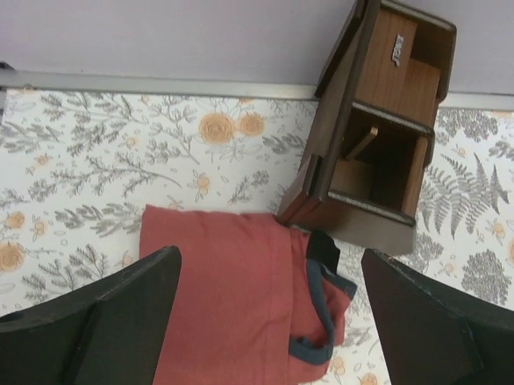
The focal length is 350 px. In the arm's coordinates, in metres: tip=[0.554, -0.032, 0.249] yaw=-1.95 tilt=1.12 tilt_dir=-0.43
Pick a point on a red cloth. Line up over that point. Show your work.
Red cloth: pixel (226, 367)
Going straight down, the gripper lands at: (252, 279)
Error right in the image: about -0.023 m
Error up in the image: about -0.081 m
Image right, in the arm's axes = (cos(yaw), sin(yaw)) = (cos(-1.95), sin(-1.95)) = (-0.370, -0.929)
Image up, in the arm's axes = (-sin(yaw), cos(yaw)) = (0.929, -0.370)
Move = error right * image right + error up * image up = -0.023 * (-0.370, -0.929) + (-0.081) * (0.929, -0.370) = (-0.067, 0.051) m
New position = tip + move = (0.554, -0.032) + (-0.067, 0.051) = (0.487, 0.019) m
Length of the move = sqrt((-0.067)^2 + 0.051^2) = 0.084 m
Already lined up (within 0.02 m)? 0.084 >= 0.02, so no
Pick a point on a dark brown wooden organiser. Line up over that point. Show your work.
Dark brown wooden organiser: pixel (382, 87)
Going straight down, the gripper lands at: (252, 279)
Error right in the image: about 0.097 m
Error up in the image: about 0.148 m
Image right, in the arm's axes = (cos(yaw), sin(yaw)) = (cos(-1.95), sin(-1.95)) = (-0.370, -0.929)
Image up, in the arm's axes = (-sin(yaw), cos(yaw)) = (0.929, -0.370)
Move = error right * image right + error up * image up = 0.097 * (-0.370, -0.929) + 0.148 * (0.929, -0.370) = (0.102, -0.145) m
New position = tip + move = (0.554, -0.032) + (0.102, -0.145) = (0.656, -0.177) m
Length of the move = sqrt(0.102^2 + (-0.145)^2) = 0.177 m
Already lined up (within 0.02 m)? 0.177 >= 0.02, so no
